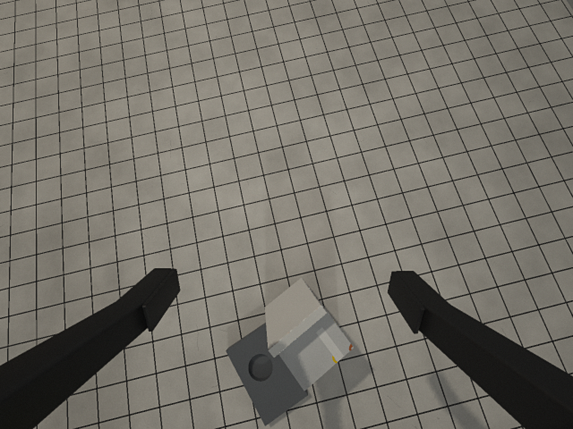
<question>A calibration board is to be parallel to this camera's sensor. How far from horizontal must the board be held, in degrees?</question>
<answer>12°</answer>
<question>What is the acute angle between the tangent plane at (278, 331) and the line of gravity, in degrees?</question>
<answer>15°</answer>
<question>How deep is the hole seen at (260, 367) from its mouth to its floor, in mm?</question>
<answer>6 mm</answer>
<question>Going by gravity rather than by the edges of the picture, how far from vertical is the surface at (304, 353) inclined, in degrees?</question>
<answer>90°</answer>
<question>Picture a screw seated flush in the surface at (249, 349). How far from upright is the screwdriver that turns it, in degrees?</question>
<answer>0°</answer>
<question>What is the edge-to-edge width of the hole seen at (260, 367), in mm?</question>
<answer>23 mm</answer>
